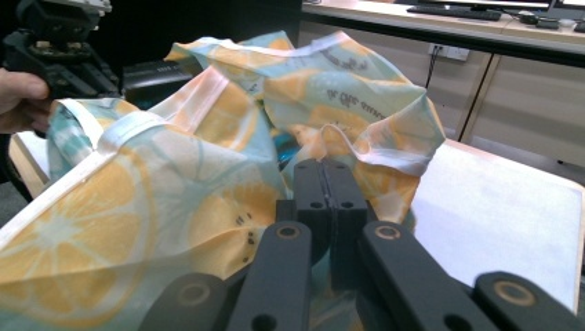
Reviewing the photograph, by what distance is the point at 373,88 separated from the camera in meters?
0.167

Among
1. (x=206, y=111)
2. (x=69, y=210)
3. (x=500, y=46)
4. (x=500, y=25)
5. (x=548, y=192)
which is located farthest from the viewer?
(x=500, y=25)

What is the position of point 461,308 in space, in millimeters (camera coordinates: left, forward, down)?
(-28, 50, 24)

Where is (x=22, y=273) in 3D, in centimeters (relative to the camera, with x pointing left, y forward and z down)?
(7.5, 8.3, 3.0)

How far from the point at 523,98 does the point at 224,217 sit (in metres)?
1.615

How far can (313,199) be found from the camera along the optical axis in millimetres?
87

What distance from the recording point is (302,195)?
89 millimetres

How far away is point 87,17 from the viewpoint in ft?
0.974

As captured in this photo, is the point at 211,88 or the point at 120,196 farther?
the point at 211,88

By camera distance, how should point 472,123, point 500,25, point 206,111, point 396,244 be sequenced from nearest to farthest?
point 396,244
point 206,111
point 500,25
point 472,123

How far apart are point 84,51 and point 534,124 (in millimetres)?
1644

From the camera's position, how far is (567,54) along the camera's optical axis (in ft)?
2.913

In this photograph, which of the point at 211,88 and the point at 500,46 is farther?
the point at 500,46

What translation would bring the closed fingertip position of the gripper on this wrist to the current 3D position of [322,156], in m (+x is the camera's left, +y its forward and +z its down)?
(-0.005, 0.025, -0.013)

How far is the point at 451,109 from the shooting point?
1.478 meters

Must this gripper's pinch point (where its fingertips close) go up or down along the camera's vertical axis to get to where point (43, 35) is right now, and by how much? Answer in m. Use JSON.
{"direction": "up", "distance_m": 0.129}

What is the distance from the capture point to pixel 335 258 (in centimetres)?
8.4

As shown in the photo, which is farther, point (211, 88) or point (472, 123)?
point (472, 123)

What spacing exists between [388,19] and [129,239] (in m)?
1.437

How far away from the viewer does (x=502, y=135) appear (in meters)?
1.414

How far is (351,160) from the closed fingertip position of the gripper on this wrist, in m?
0.032

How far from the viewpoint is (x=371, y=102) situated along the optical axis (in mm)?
167

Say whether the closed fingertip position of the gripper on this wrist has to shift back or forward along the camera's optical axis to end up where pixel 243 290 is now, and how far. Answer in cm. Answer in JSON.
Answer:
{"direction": "back", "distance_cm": 5.9}

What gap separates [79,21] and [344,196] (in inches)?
13.20

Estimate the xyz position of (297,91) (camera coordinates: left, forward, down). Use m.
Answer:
(-0.003, 0.170, -0.042)

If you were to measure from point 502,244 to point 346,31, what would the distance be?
1.540 m

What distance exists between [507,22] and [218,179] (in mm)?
1665
